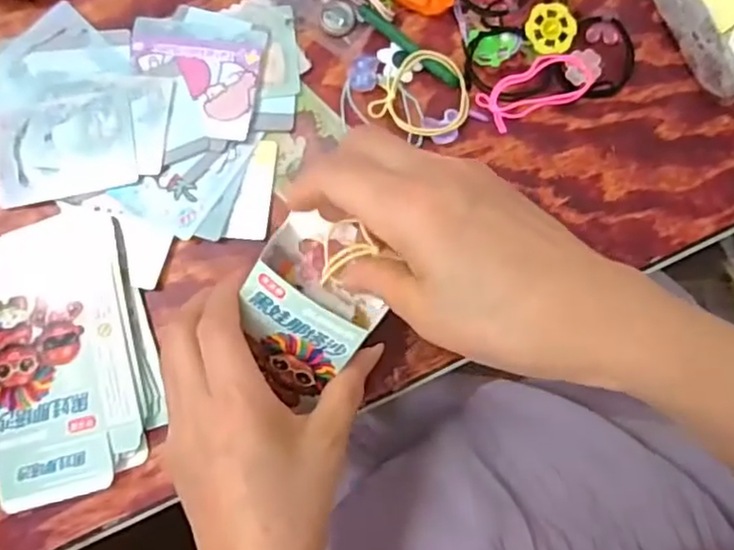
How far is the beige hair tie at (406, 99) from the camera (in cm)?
41.2
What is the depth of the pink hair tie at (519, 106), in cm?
41.5
